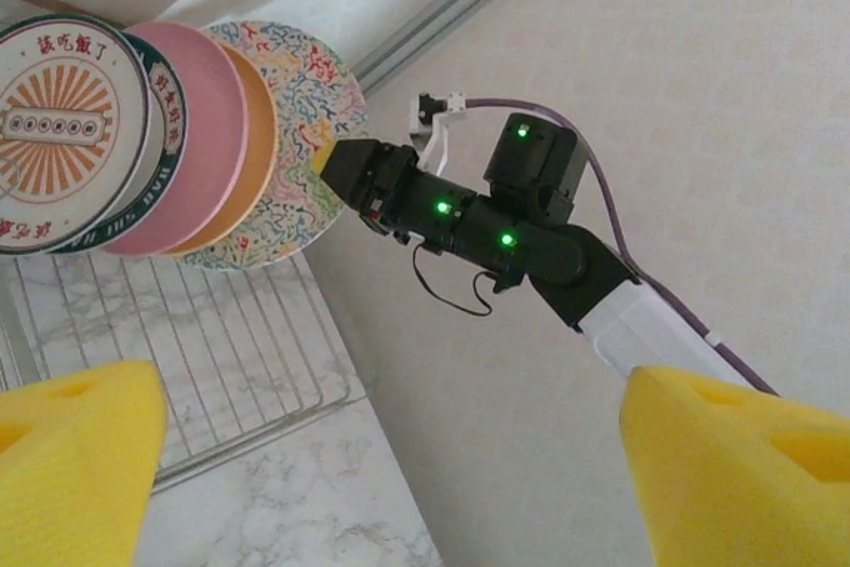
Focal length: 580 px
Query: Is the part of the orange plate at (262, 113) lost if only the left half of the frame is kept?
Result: no
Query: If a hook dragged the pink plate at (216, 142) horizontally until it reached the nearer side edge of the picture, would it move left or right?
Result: left
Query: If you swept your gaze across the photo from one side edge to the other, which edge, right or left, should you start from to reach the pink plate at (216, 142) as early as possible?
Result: left
